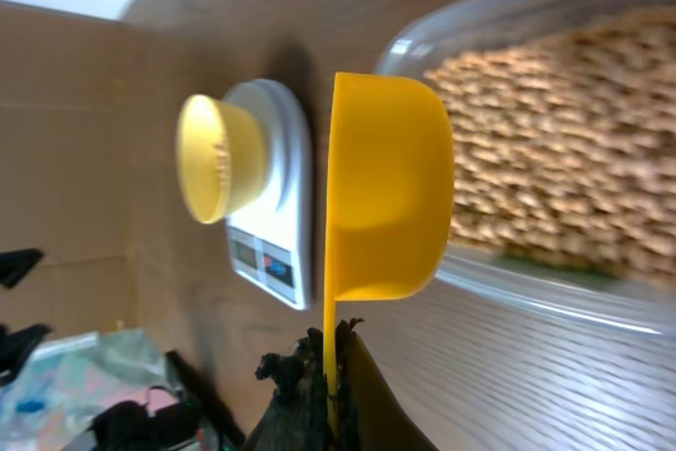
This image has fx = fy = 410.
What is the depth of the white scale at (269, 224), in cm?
41.6
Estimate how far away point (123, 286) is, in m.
1.127
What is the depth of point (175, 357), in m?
0.821
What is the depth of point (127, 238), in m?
1.112
